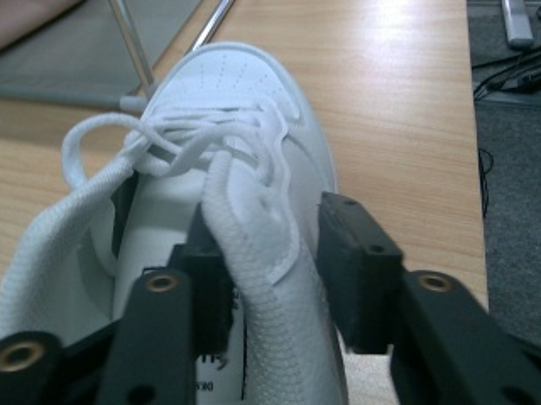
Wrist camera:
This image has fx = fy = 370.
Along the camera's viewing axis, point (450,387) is 0.054 meters out.
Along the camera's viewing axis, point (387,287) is 0.077 meters out.
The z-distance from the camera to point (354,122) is 0.246 meters.
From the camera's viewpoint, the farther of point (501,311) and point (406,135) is point (501,311).
